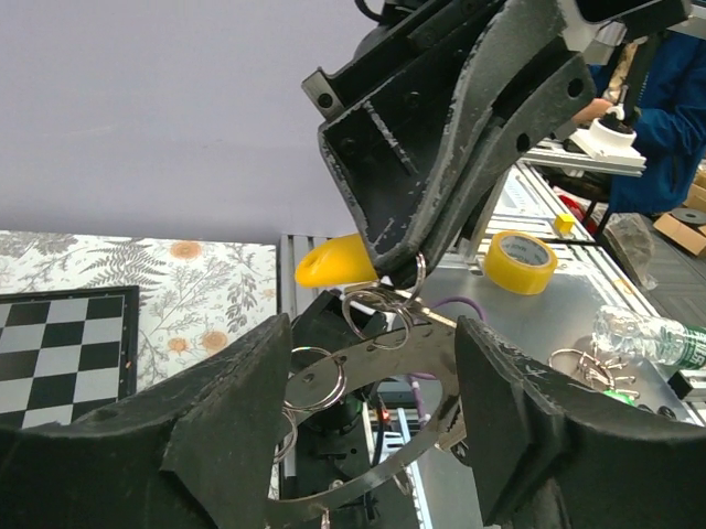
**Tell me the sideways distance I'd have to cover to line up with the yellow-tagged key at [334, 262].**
Roughly 0.5 in left.

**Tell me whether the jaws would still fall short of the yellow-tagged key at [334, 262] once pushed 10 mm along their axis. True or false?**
true

